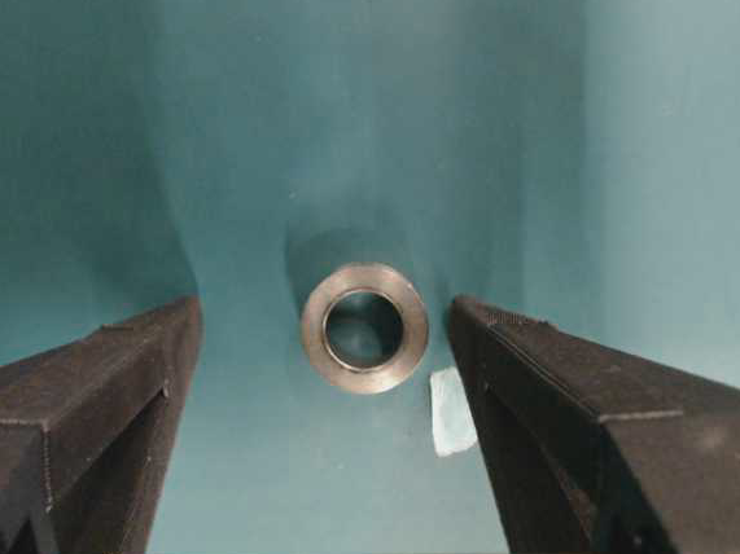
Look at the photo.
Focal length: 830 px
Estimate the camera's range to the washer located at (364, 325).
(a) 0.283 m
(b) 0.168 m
b
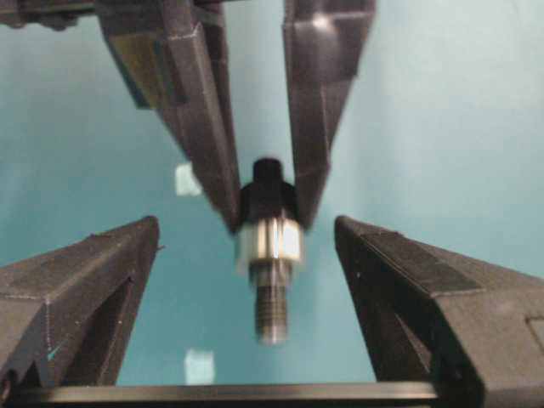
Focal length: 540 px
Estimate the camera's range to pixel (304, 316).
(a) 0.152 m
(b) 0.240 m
b
